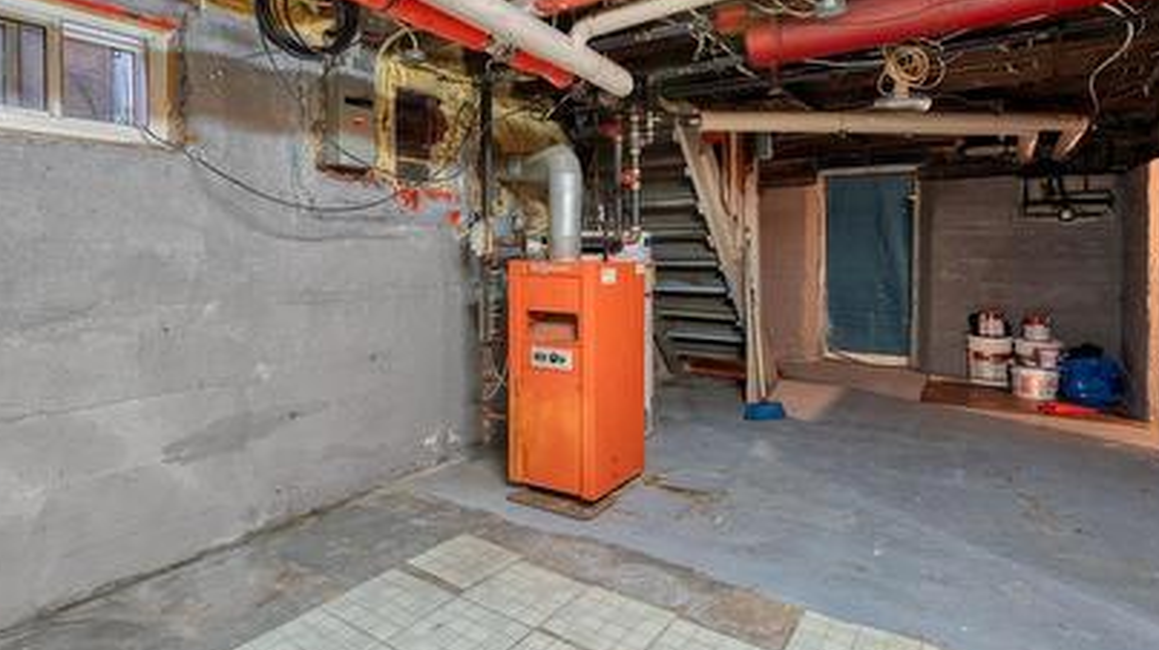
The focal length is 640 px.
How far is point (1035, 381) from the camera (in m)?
4.902
